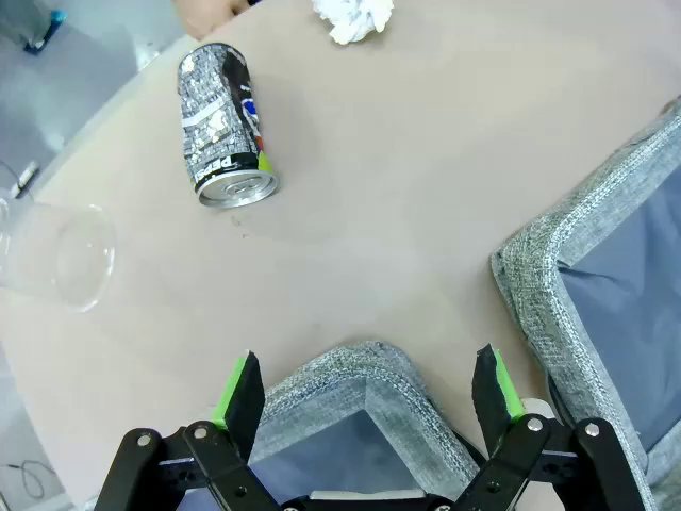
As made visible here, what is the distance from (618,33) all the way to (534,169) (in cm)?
17.6

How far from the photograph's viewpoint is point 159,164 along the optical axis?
10.95 inches

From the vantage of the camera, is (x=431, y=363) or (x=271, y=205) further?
(x=271, y=205)

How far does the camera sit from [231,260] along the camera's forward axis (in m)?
0.259

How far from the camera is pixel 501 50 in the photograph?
24.5 centimetres

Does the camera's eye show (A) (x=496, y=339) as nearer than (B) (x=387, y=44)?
Yes

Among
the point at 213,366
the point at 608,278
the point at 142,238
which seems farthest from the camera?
the point at 142,238

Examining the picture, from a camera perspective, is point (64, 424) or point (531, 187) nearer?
point (531, 187)

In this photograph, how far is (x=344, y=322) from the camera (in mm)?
242

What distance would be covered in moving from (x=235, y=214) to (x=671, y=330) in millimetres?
324

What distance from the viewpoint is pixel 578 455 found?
78 mm

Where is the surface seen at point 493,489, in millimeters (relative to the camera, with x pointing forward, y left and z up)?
(70, -33, -50)

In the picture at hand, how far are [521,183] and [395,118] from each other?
0.096m

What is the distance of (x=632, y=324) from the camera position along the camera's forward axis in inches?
7.98

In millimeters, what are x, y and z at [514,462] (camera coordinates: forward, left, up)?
(76, -40, -47)

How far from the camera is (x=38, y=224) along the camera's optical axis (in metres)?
0.298

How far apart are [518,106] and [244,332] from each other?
0.812 ft

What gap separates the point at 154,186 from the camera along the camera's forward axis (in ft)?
0.907

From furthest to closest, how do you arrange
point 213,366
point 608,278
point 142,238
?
point 142,238, point 213,366, point 608,278

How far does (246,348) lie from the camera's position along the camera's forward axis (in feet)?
0.819

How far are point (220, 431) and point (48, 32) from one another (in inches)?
87.25

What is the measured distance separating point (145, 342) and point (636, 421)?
364mm

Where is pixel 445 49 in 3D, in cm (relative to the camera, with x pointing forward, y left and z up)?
(25.1, -7.5, 15.8)
